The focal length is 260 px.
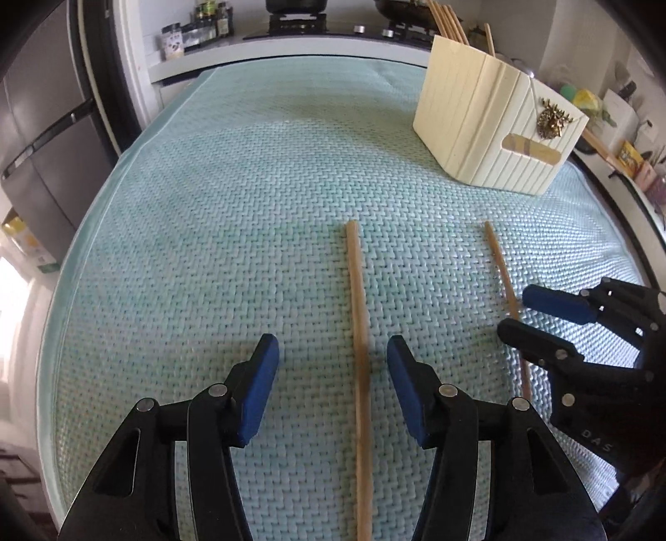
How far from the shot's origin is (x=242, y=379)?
0.08m

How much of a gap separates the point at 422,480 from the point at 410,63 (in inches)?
30.72

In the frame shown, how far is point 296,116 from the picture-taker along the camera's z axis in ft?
0.84

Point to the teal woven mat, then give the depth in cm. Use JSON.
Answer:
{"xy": [208, 208], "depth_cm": 17.2}

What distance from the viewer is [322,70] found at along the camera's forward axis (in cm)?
38.6

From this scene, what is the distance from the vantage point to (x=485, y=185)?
8.11 inches

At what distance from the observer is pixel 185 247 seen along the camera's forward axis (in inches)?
6.03

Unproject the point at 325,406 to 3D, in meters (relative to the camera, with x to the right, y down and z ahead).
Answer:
(-0.003, 0.062, 0.111)

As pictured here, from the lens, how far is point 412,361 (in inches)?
3.78

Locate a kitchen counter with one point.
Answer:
[291, 46]

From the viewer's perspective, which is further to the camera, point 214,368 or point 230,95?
point 230,95

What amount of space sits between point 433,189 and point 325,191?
0.303ft

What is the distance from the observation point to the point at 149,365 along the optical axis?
0.365 feet

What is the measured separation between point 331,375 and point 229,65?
682 millimetres

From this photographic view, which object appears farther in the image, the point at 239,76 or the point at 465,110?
the point at 239,76

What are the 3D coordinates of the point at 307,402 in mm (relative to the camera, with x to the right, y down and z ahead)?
(-11, 60, 112)

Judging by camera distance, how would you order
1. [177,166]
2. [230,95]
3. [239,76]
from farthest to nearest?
[239,76], [230,95], [177,166]

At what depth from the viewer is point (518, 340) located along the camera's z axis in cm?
11.6
